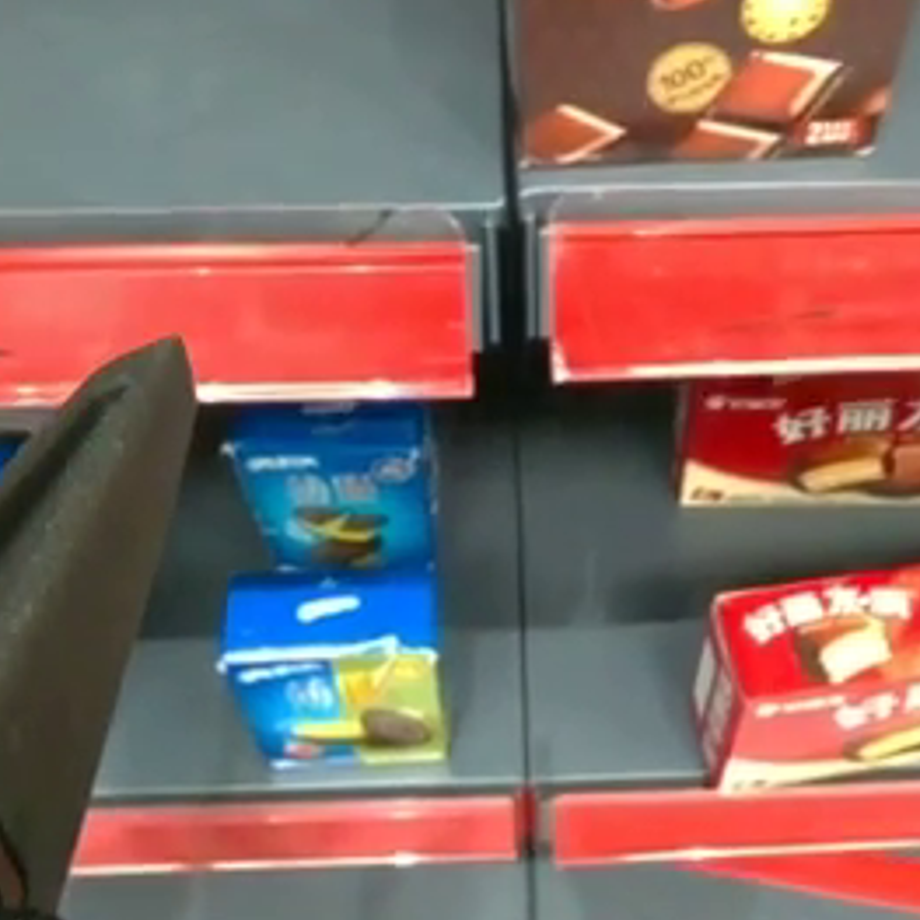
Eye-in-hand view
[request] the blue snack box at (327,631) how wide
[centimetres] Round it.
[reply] 9 cm
